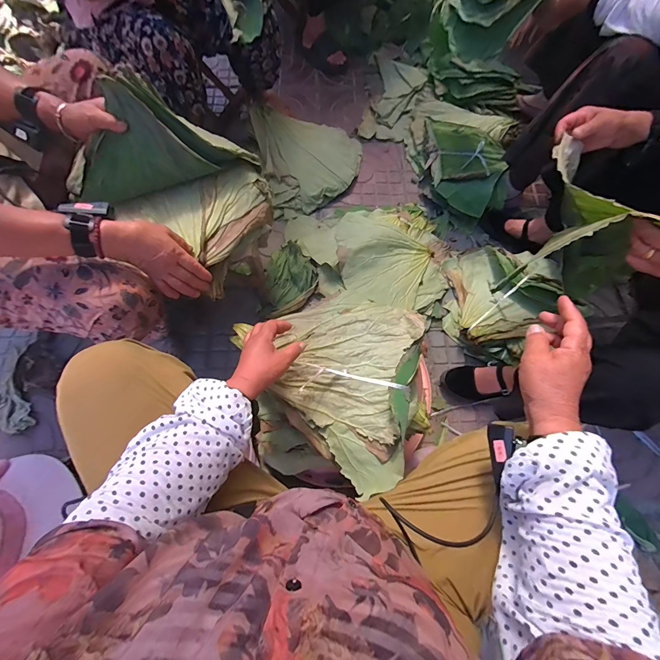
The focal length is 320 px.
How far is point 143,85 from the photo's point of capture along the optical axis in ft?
1.82

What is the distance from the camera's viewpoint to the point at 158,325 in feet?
2.27

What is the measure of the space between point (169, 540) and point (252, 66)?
1.24m

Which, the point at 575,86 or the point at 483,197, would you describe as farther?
the point at 483,197

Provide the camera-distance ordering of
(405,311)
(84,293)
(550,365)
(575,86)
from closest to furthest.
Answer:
(550,365)
(84,293)
(405,311)
(575,86)

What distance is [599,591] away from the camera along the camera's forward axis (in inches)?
10.41

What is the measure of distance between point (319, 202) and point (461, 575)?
1.04 meters

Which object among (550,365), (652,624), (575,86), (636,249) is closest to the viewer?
(652,624)

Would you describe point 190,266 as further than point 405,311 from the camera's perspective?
No

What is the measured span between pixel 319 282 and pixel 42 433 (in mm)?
832

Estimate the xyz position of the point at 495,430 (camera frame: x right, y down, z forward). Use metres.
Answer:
(0.205, 0.125, 0.400)

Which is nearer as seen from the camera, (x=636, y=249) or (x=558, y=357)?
(x=558, y=357)

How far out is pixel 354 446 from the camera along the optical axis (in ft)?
1.95

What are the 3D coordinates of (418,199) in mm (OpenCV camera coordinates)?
(314, -464, 1143)

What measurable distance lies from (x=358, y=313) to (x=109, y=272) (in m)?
0.47

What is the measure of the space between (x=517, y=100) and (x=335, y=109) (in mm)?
733

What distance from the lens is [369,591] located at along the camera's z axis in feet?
0.86

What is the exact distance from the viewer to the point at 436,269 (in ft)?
3.36

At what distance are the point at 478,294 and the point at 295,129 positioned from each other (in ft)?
2.75

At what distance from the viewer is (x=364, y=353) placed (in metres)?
0.66

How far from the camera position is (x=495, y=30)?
755 mm

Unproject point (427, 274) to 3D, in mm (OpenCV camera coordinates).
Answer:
(297, -169, 981)

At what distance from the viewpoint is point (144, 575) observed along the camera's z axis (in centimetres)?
25.1
